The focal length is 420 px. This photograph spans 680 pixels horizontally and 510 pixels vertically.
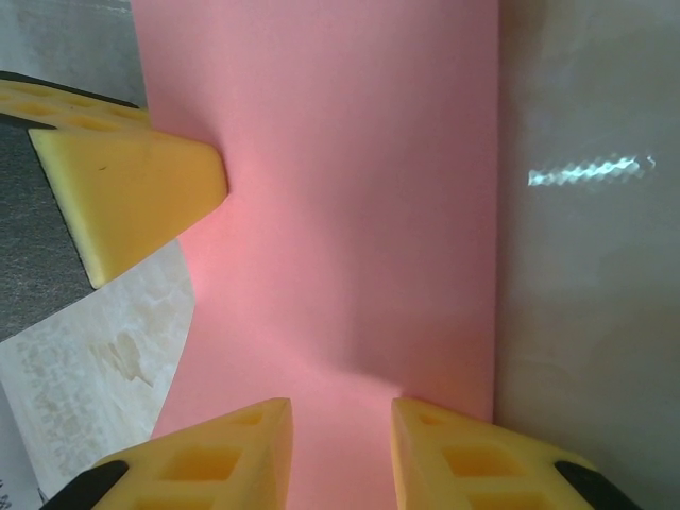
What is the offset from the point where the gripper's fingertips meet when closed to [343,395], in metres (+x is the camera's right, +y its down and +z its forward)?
(0.000, -0.002, 0.010)

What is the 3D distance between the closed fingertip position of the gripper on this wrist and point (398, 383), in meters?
0.015

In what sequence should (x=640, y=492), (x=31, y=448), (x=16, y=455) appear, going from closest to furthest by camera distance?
(x=640, y=492) → (x=31, y=448) → (x=16, y=455)

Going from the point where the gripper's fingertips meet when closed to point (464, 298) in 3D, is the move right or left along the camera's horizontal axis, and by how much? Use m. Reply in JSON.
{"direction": "right", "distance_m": 0.022}

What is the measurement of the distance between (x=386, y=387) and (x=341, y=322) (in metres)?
0.018

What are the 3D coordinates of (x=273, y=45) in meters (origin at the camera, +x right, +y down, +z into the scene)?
(-0.014, -0.045, 0.087)

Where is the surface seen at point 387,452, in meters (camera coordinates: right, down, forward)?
(0.011, 0.046, 0.100)

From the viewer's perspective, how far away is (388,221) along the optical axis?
0.267ft

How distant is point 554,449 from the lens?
6.6 cm

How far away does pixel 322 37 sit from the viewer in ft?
0.260

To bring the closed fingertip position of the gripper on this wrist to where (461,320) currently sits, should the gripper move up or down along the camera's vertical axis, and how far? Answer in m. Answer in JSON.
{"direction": "up", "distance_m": 0.024}

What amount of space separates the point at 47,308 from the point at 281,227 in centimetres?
5.0

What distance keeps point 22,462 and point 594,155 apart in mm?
771

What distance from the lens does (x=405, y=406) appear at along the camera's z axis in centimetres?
8.3

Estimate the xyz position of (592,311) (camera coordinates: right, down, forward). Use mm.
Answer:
(39, 8, 64)

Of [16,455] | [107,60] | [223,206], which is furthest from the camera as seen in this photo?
[16,455]

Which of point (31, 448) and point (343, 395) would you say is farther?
point (31, 448)

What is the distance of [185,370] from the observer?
0.159m

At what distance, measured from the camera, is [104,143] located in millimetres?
75

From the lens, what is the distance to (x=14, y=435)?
570 millimetres

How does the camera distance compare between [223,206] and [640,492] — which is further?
[223,206]

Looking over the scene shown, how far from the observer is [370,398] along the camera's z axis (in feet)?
0.321

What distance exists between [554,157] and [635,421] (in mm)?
43

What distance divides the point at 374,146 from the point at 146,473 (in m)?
0.066

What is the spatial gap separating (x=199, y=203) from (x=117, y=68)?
0.068 metres

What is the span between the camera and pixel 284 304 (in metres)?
0.108

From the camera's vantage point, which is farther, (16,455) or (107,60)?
(16,455)
